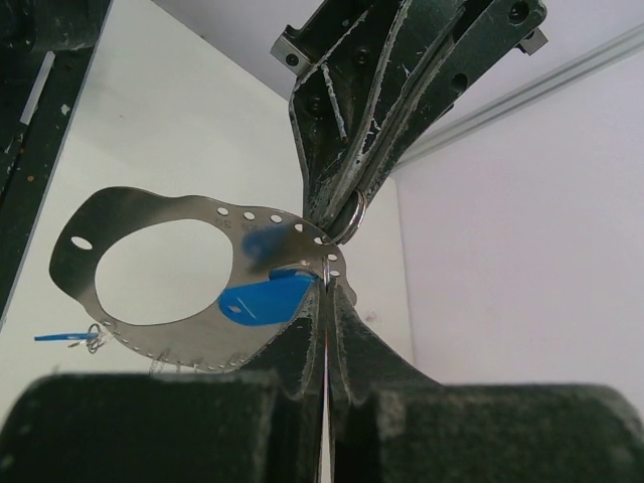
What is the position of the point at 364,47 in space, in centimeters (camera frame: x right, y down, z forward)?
(1.8, -8.1, 18.1)

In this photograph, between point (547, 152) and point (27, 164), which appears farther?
point (547, 152)

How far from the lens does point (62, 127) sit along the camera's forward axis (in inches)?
19.75

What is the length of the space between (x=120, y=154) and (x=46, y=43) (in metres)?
0.164

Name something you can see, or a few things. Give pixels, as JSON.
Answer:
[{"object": "keyring", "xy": [152, 211]}]

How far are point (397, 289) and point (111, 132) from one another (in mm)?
624

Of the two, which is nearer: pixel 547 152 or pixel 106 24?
pixel 106 24

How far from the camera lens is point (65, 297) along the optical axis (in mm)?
443

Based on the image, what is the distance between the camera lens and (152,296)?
1.704 feet

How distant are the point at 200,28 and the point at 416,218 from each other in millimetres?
591

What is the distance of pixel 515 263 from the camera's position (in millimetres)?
811

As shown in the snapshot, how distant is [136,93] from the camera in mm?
586

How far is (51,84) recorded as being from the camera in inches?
20.02

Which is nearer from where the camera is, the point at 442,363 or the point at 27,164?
the point at 27,164

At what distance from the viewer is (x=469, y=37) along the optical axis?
6.37 inches

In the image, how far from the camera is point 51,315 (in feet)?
1.408

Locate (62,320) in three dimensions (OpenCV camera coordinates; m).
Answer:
(-0.258, 0.079, 0.434)

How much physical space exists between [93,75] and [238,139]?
22.6 cm
